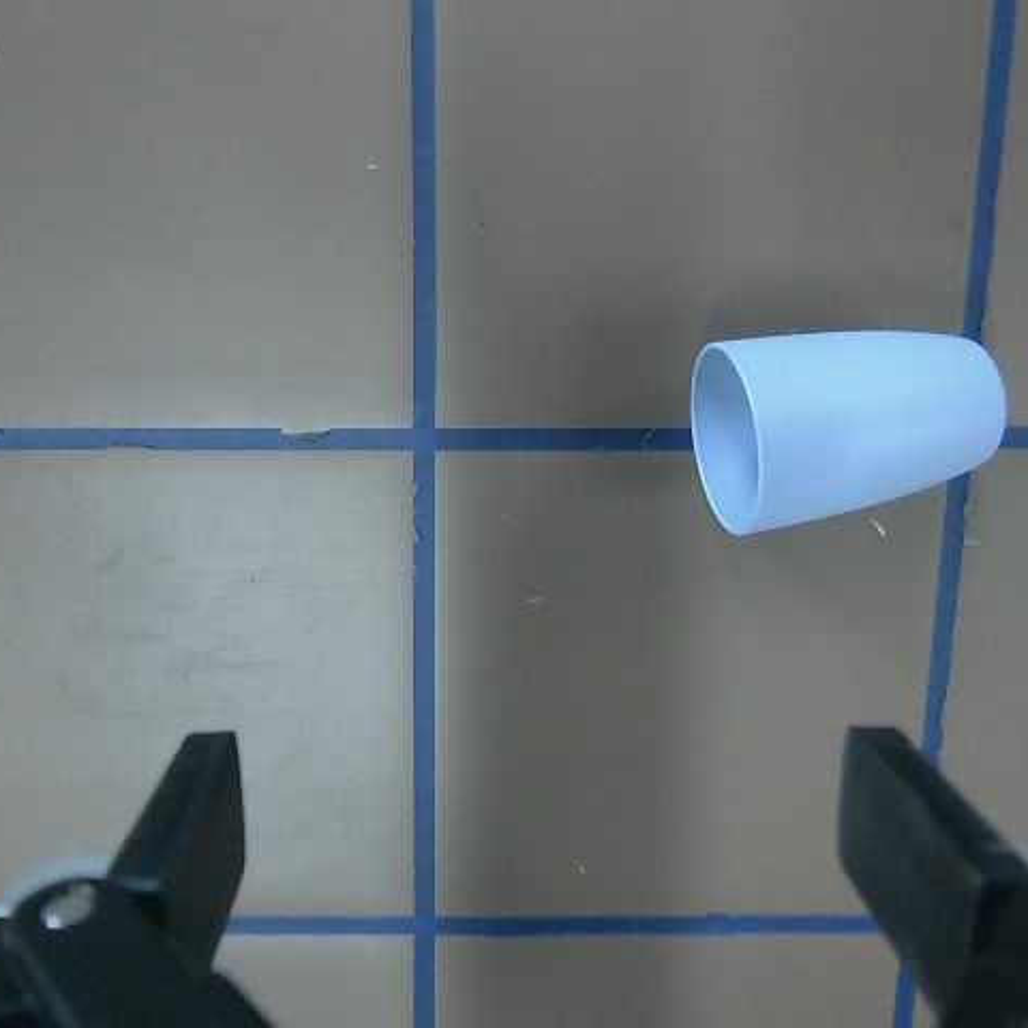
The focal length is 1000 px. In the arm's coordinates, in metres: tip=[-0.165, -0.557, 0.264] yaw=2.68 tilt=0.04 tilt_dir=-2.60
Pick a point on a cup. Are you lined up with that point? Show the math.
Cup: pixel (847, 431)
Where the gripper would land: (495, 482)
Error right in the picture ~ 0.132 m
Error up in the picture ~ 0.027 m
Picture right, in the arm's axes = (cos(yaw), sin(yaw)) = (cos(2.68), sin(2.68)) = (-0.895, 0.445)
Picture up, in the arm's axes = (-sin(yaw), cos(yaw)) = (-0.445, -0.895)
Move = error right * picture right + error up * picture up = 0.132 * (-0.895, 0.445) + 0.027 * (-0.445, -0.895) = (-0.130, 0.035) m
New position = tip + move = (-0.165, -0.557) + (-0.130, 0.035) = (-0.295, -0.522) m
Length of the move = sqrt((-0.130)**2 + 0.035**2) = 0.135 m
Lined up (within 0.02 m)? 0.135 >= 0.02, so no
